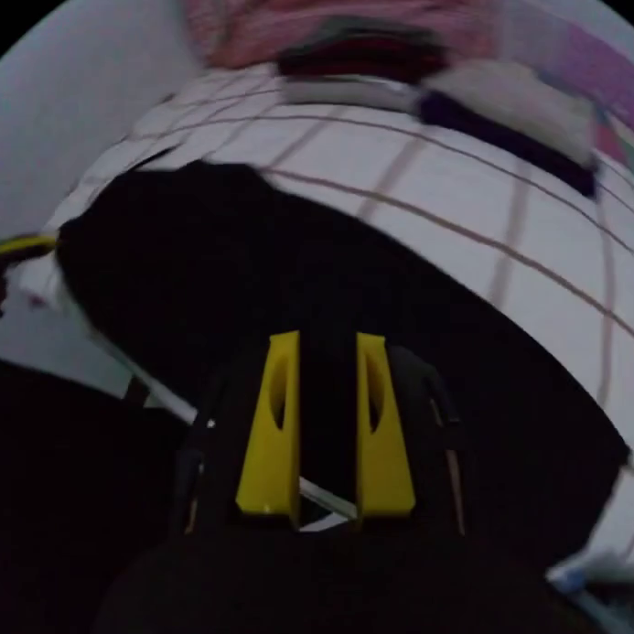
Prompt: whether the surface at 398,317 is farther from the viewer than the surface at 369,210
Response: no

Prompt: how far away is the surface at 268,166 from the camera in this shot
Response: approximately 21.5 inches

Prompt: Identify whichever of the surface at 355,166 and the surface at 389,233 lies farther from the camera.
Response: the surface at 355,166

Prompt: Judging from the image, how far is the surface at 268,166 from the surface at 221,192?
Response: approximately 5.9 inches

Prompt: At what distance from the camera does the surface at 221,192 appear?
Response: approximately 18.3 inches

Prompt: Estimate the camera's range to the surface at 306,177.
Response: approximately 19.8 inches

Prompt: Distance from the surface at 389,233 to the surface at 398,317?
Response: approximately 6.2 inches

